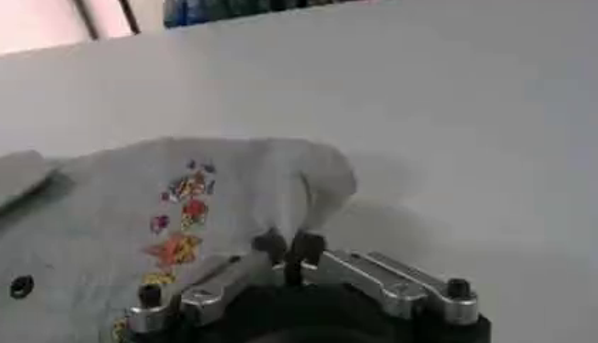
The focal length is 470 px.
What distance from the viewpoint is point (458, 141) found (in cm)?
30.7

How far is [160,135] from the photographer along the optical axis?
0.38 meters

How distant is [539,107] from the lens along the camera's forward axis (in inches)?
12.41

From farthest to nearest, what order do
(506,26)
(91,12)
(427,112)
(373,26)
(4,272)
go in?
1. (91,12)
2. (373,26)
3. (506,26)
4. (427,112)
5. (4,272)

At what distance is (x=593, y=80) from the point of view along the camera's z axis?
0.33 meters

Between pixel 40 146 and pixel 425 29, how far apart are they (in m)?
0.37

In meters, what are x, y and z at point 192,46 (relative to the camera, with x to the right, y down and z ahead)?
(-0.119, -0.139, 0.507)

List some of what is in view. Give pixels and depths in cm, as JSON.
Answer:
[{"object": "shirt", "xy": [104, 260], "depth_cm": 26.4}]

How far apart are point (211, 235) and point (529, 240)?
0.535 ft

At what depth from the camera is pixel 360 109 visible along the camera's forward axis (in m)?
0.35

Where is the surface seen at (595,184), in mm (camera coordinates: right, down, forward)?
(159, 7, 258)

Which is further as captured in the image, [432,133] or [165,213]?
[432,133]

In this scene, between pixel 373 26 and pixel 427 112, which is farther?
pixel 373 26

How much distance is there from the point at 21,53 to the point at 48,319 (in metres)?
0.51

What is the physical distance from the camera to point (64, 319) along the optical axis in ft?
0.78

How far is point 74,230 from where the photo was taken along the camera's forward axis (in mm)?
287

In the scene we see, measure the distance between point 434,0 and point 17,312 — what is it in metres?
0.44

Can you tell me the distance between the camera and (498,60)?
0.37 metres
